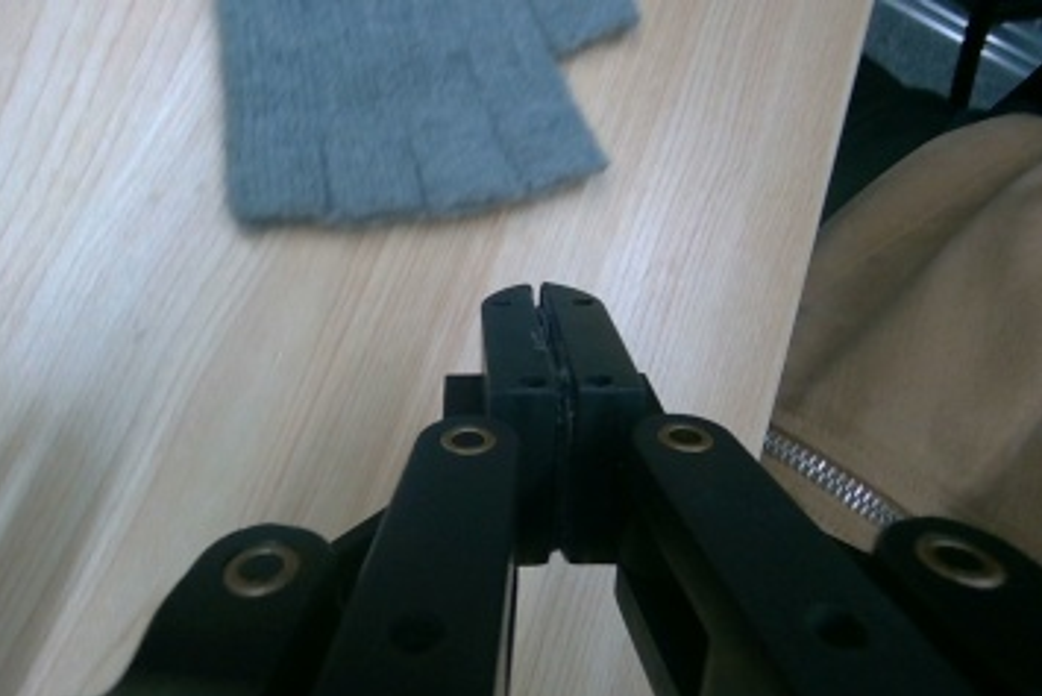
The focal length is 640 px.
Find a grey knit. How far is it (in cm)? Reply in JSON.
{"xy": [403, 116], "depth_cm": 16.0}
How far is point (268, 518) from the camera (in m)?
0.14
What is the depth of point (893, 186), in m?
0.25
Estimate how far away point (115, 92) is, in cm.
15.2
